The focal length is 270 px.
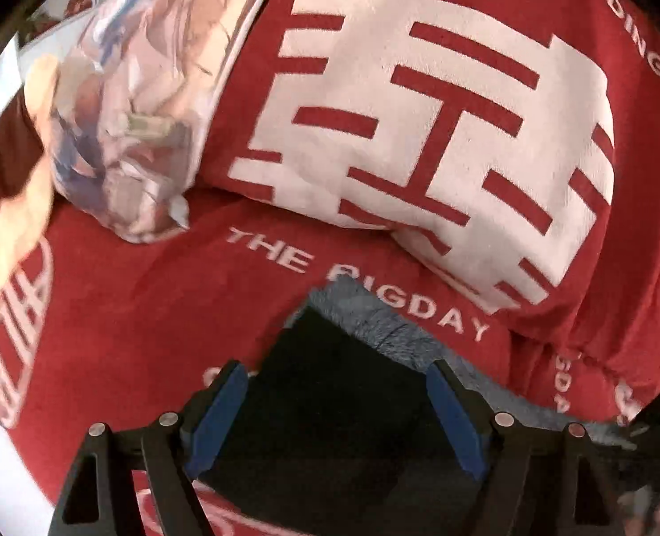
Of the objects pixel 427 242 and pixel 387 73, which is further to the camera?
pixel 427 242

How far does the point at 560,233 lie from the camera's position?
0.208 m

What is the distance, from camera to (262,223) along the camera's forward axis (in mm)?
310

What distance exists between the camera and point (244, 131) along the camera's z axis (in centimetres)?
26.8

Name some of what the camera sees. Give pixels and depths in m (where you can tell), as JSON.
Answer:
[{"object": "red bedspread", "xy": [124, 324], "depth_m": 0.204}, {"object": "printed pillow", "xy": [124, 119]}, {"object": "pants", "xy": [343, 408], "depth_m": 0.186}]

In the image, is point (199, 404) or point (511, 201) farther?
point (511, 201)

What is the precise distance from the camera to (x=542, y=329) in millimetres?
280

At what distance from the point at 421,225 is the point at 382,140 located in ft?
0.297

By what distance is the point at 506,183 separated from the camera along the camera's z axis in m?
0.213

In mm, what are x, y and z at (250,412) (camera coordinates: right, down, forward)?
(-59, 105, 176)

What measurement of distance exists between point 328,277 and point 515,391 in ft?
0.891

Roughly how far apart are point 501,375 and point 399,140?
28.7 centimetres

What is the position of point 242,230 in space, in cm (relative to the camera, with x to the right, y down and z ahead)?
(-9.9, -4.3, 29.9)

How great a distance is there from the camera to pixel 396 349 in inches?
8.47

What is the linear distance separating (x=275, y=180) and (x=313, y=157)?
0.048 metres

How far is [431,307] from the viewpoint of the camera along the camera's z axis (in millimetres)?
295

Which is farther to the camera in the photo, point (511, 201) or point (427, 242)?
point (427, 242)

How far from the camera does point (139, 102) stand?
183mm
